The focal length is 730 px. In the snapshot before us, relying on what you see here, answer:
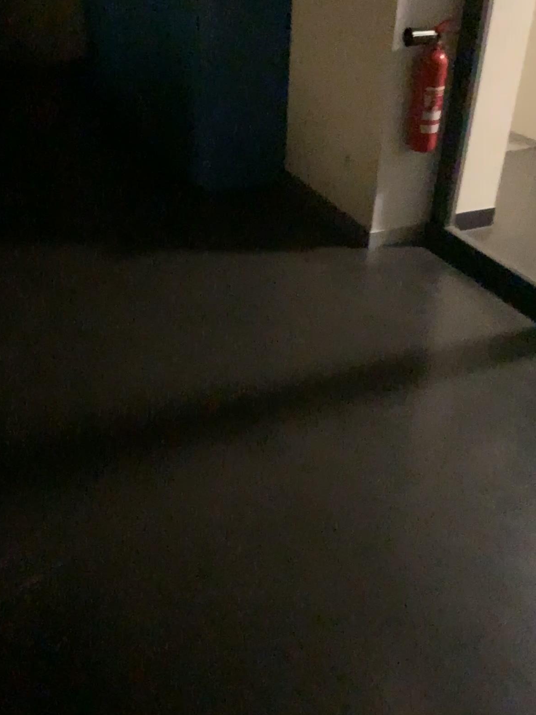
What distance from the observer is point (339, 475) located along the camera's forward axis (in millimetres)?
2081

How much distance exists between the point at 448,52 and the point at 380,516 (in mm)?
2047

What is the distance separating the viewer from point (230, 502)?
1.98m

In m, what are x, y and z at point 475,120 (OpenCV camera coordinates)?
(0.91, -1.04, 3.19)

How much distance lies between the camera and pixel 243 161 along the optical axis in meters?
3.93

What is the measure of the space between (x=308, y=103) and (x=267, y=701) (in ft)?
9.60

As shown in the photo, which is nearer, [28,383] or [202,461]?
[202,461]

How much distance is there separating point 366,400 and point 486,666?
0.98 metres

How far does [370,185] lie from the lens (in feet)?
10.7

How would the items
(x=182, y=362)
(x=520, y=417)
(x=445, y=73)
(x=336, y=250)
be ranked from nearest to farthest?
(x=520, y=417)
(x=182, y=362)
(x=445, y=73)
(x=336, y=250)

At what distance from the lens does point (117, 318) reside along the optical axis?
2792mm

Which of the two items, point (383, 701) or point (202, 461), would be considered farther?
point (202, 461)

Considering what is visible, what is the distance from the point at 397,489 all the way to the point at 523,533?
348 millimetres

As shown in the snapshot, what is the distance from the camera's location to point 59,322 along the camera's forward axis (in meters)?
2.76

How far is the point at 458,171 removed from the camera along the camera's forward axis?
326cm

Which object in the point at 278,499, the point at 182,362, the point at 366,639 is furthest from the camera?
the point at 182,362

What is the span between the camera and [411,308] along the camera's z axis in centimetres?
292

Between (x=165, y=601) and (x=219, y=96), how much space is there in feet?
9.10

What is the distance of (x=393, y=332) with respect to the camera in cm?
276

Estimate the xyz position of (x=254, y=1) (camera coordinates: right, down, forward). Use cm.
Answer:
(-7, -171, 351)

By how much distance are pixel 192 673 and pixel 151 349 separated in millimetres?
1301

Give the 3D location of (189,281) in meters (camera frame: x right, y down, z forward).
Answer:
(-0.33, -0.32, 3.07)

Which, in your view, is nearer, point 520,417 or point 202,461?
point 202,461
